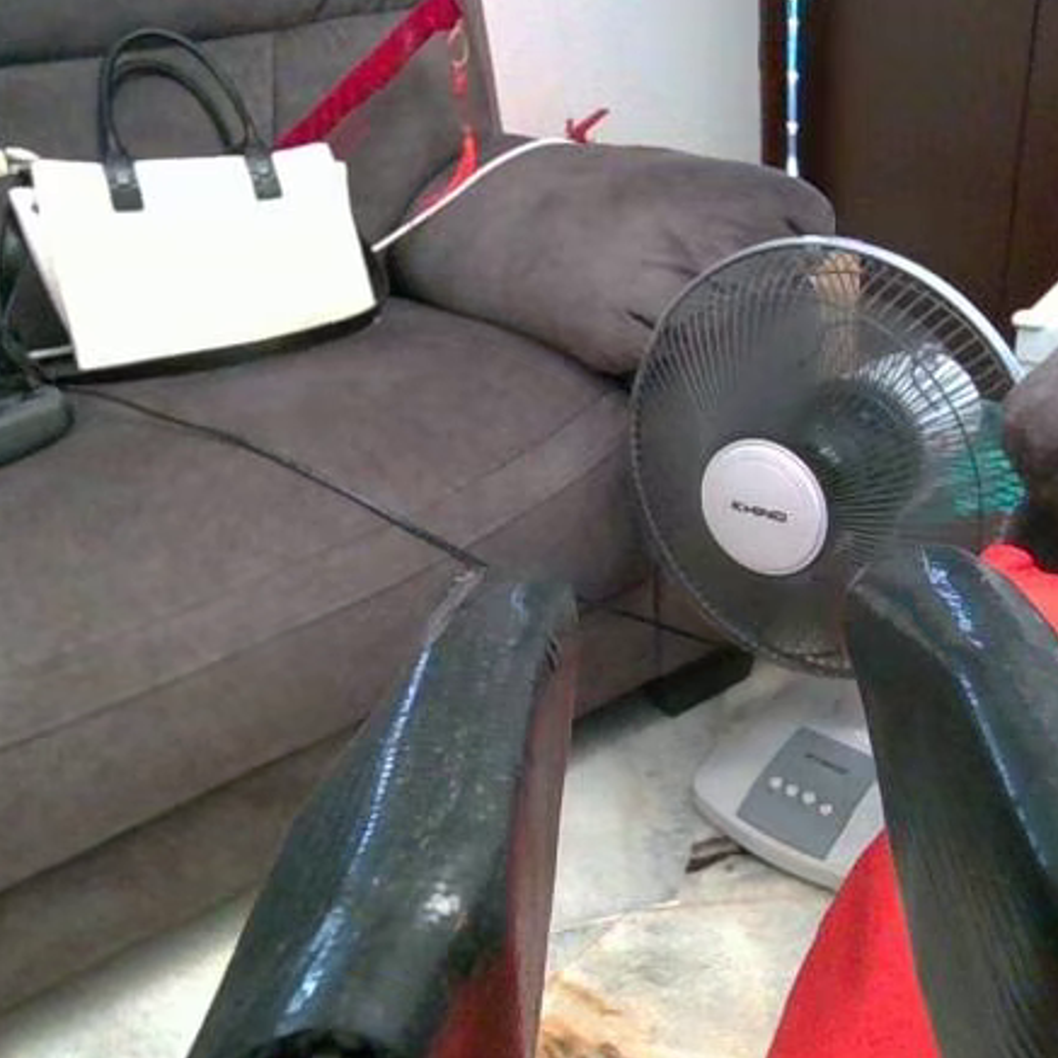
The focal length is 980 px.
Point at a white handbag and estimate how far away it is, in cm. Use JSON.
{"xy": [170, 255], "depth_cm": 88.3}
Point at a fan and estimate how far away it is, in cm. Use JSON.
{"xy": [821, 386], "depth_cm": 67.7}
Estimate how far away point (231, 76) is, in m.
1.034
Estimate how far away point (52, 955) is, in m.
0.726
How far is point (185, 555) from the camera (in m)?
0.682
